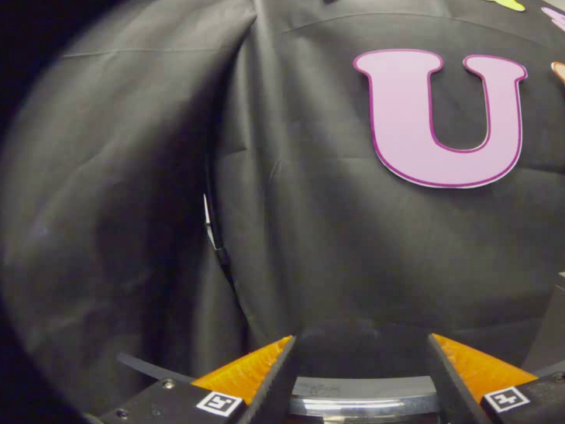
How far is the surface at <552, 245> from me, looking through this camera (cm)? Format: JSON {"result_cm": 26.5}
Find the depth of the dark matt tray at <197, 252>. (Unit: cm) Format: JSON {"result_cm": null}
Please report the distance between the lens and the surface at <391, 242>. (Unit: cm) Format: JSON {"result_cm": 38.9}
Where in the image do you see the black cloth wall, and how far from the camera (in cm)? Format: JSON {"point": [300, 243], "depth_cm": 43.3}
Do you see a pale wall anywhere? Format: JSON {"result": false}
